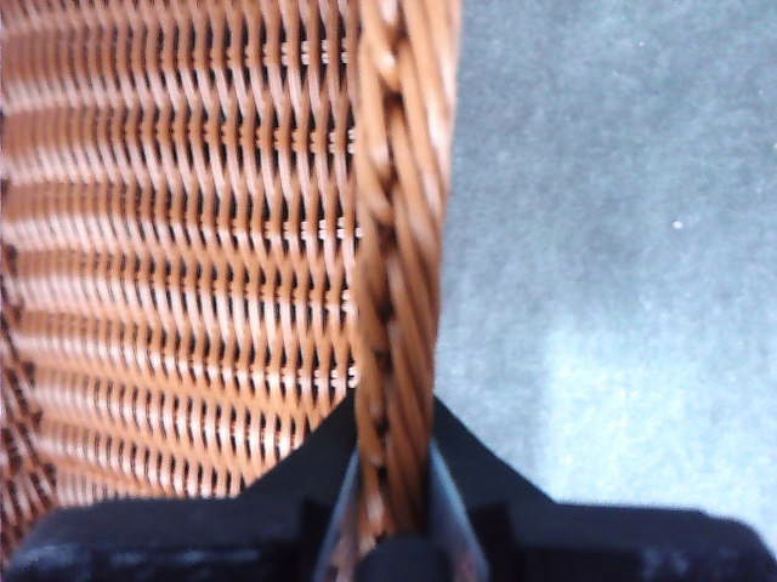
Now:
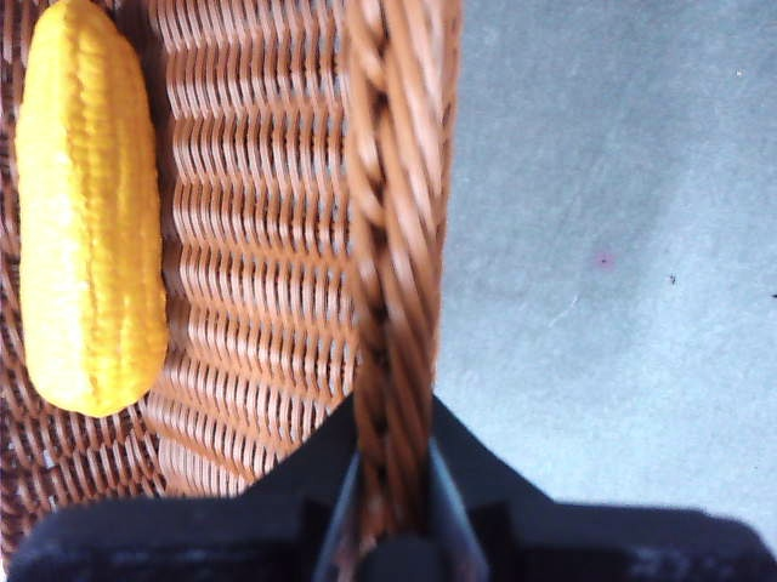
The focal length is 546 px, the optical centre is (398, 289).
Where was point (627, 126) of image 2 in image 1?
[483, 347]
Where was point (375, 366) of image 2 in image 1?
moved
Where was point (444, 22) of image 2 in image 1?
moved
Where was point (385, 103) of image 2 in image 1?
moved
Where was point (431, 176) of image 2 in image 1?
moved
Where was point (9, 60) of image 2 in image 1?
out of view
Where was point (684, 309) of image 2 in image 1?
out of view
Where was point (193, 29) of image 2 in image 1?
out of view
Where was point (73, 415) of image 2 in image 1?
out of view
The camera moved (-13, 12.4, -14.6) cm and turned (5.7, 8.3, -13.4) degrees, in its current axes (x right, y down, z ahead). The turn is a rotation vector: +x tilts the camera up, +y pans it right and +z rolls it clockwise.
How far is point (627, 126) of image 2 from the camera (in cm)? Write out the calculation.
Same point in image 1: (483, 347)
Lens distortion: small
Without the rotation = (483, 347) rotated by (-5.7, -8.3, 13.4) degrees = (382, 411)
Shift in y = 411 − 126 = 285 px
Pixels from centre = 411 − 289 = 122 px
Depth = (focal length × move down − pixels from centre × move ahead) / shift = (546 × 12.4 − 122 × (-14.6)) / 285 = (6770.4 − (-1781.2)) / 285 = 8551.6 / 285 = 30.0 cm
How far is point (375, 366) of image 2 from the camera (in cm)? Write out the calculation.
Same point in image 1: it moved, so can't triangulate
Estimated depth ≈ 9.4 cm
